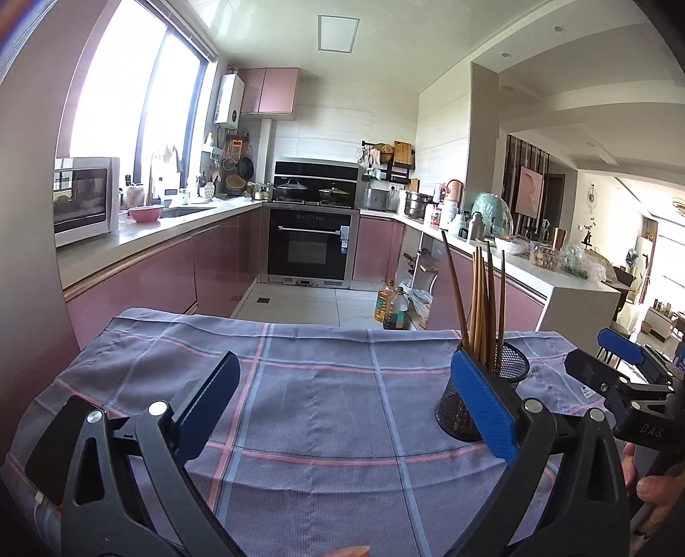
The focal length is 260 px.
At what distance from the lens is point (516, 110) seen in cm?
208.5

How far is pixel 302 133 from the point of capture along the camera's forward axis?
2555 mm

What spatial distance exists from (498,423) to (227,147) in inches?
114.22

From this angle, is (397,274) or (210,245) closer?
(210,245)

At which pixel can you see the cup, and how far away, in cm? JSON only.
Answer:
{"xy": [454, 414], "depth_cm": 24.2}

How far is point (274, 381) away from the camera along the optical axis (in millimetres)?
302

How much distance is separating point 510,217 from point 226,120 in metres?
2.477

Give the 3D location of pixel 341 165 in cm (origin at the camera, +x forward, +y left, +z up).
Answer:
(259.9, 3.6, 117.4)

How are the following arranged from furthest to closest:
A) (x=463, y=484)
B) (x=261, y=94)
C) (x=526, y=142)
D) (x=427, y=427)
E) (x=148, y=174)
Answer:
(x=526, y=142) > (x=261, y=94) > (x=148, y=174) > (x=427, y=427) > (x=463, y=484)

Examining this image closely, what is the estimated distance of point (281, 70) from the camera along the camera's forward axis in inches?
80.72

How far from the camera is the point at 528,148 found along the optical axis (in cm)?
279.3

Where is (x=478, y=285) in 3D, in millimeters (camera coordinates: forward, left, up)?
(284, -157, -10)

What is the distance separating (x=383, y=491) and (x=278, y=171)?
2.806 metres

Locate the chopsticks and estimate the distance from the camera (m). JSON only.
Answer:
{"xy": [482, 304], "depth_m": 0.275}

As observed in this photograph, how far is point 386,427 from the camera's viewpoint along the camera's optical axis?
0.253 m

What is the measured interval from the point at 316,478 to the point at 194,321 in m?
0.315

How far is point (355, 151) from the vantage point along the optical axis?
105.10 inches

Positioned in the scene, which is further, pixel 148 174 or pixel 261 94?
pixel 261 94

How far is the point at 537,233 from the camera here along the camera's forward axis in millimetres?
3013
